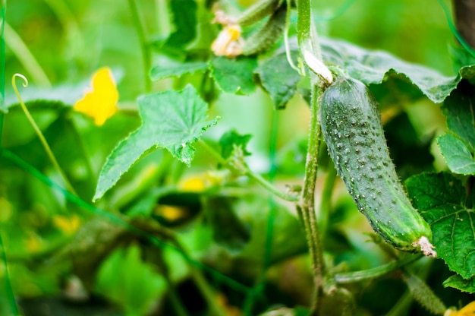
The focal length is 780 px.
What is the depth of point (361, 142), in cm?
41.7
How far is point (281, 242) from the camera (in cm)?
59.8
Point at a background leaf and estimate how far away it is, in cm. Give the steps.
Position in the image: (158, 133)
Edges: (94, 195), (200, 99)
Size in pixels = sqrt((200 - 94)^2 + (195 - 99)^2) = 143 px
Physical size: about 8.4 cm
Depth = focal length * physical size / size in pixels = 780 * 8.4 / 143 = 45.8 cm
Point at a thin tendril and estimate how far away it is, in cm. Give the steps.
Position in the image: (39, 130)
Edges: (13, 75), (73, 194)
Size in pixels = sqrt((73 - 13)^2 + (194 - 75)^2) = 133 px
Physical size: about 9.3 cm
Depth = focal length * physical size / size in pixels = 780 * 9.3 / 133 = 54.5 cm
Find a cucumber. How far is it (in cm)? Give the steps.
Position in the image: (370, 166)
Edges: (332, 84), (411, 251)
Size in pixels = sqrt((411 - 332)^2 + (251 - 84)^2) = 185 px
Physical size: about 9.8 cm
Depth = focal length * physical size / size in pixels = 780 * 9.8 / 185 = 41.3 cm
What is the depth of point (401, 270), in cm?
48.3
